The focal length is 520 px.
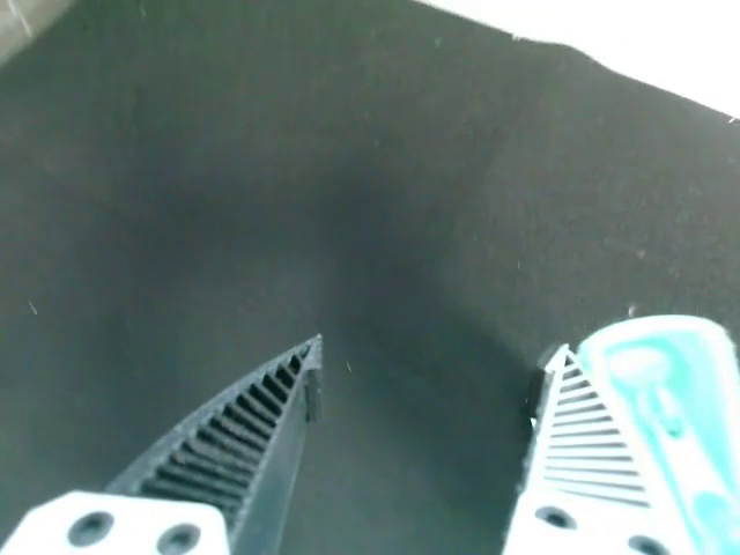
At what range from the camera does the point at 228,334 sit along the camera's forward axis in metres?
0.295

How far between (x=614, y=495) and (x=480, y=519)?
184 mm

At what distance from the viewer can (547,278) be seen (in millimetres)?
317

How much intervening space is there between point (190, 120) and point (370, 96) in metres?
0.122

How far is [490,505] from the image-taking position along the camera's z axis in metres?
0.266

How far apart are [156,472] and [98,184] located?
28.6cm

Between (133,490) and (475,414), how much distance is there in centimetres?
23.2

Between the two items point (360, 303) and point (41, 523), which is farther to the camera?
point (360, 303)

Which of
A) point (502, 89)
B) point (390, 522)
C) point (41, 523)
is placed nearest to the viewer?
point (41, 523)

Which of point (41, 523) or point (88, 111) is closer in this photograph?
point (41, 523)

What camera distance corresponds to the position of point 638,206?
34.0 cm

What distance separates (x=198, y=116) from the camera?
0.352 metres

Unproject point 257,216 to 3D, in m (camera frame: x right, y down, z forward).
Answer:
(-0.063, -0.033, 0.329)

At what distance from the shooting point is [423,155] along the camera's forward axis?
13.76 inches

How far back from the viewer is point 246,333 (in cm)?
29.6

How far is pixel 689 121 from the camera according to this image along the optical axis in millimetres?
359

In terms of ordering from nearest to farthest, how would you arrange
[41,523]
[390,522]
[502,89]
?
[41,523] → [390,522] → [502,89]

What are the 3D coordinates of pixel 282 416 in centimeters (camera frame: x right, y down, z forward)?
(-1.5, 2.9, 10.6)

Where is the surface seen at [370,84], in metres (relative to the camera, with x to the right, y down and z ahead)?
(0.009, -0.129, 0.366)

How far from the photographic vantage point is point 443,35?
0.380 m

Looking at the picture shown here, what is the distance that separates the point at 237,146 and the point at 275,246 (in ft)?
0.253

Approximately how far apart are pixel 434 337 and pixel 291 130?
166 mm
